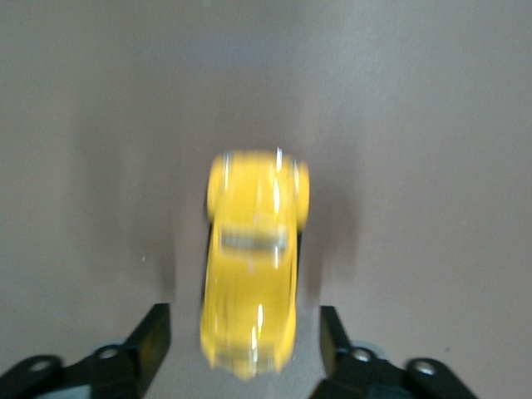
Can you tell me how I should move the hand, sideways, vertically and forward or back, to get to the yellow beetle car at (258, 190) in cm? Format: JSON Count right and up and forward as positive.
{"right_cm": 0.6, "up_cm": 6.7, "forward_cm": -2.3}
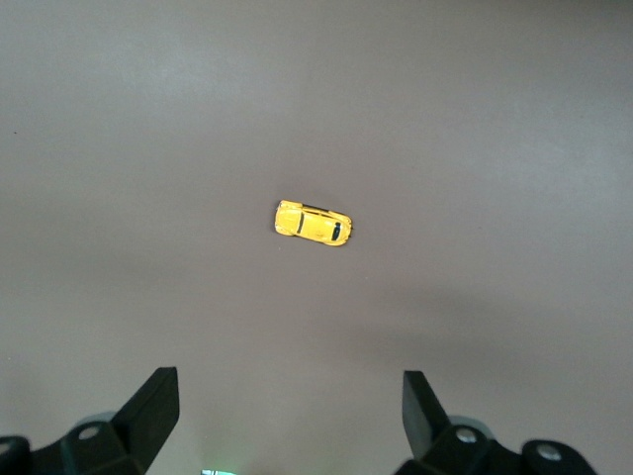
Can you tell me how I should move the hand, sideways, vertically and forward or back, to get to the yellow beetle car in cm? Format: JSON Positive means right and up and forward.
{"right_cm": 0.6, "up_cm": 4.0, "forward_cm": 35.7}
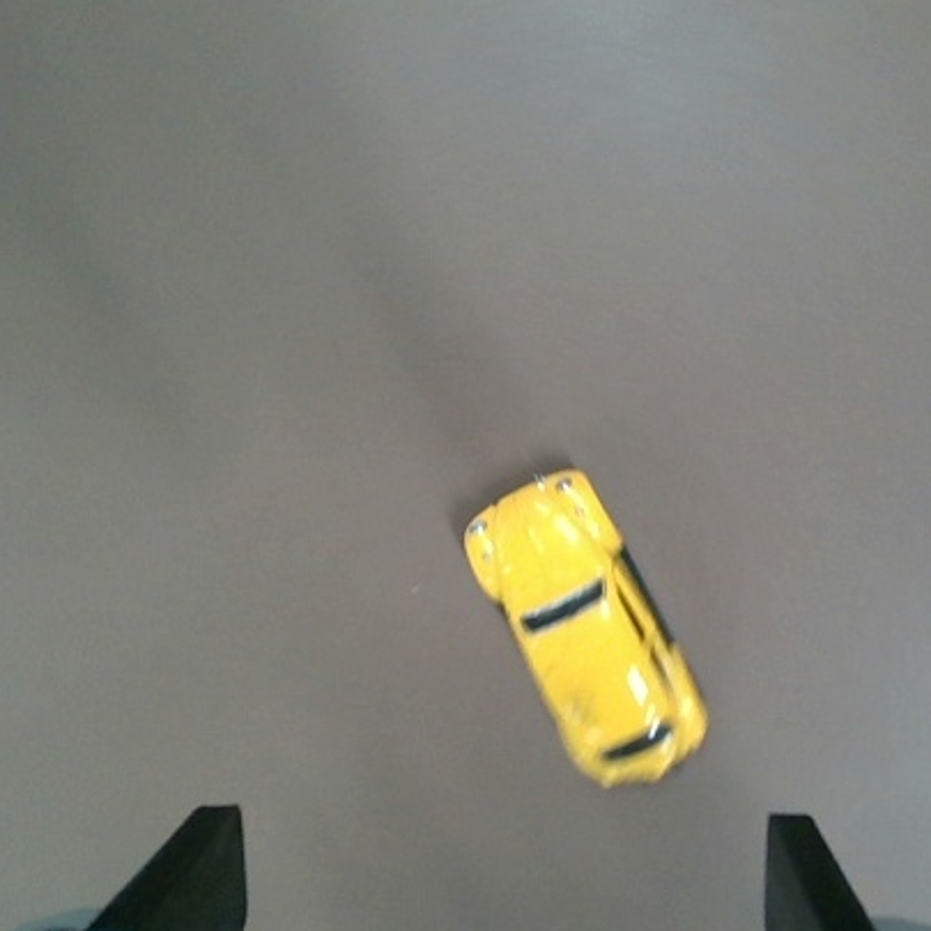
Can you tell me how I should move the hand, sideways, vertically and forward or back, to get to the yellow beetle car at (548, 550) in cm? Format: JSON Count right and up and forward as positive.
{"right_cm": 0.5, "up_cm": 3.4, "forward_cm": 11.2}
